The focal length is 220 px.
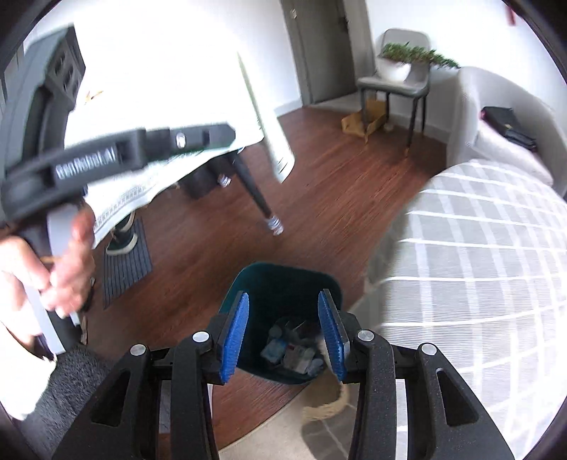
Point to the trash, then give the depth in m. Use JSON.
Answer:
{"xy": [291, 348], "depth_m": 0.567}

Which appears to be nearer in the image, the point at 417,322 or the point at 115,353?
the point at 417,322

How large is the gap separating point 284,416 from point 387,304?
55.9cm

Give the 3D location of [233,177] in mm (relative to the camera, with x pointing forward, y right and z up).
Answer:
(1266, -304, 369)

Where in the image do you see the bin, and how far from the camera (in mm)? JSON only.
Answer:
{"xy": [283, 318], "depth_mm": 643}

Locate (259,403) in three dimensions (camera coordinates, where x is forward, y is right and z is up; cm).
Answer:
(49.0, -6.8, -47.5)

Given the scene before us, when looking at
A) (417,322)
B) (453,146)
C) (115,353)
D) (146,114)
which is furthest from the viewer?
(453,146)

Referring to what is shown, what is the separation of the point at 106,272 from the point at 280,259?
1.056 meters

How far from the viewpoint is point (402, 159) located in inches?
42.94

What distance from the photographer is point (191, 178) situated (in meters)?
1.082

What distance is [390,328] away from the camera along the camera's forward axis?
11.1cm

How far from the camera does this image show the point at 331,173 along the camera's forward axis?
1102mm

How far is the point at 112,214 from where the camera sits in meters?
0.402

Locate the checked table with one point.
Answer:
[478, 265]

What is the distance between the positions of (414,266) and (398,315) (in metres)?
0.040

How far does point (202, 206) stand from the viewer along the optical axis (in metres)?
1.139

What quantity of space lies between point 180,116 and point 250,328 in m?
0.543

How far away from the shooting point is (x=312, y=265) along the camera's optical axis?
2.514 ft

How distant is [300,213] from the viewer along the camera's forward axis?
3.118 feet

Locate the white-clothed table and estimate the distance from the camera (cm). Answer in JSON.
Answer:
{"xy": [159, 88], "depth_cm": 31.6}

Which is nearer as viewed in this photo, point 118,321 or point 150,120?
point 150,120
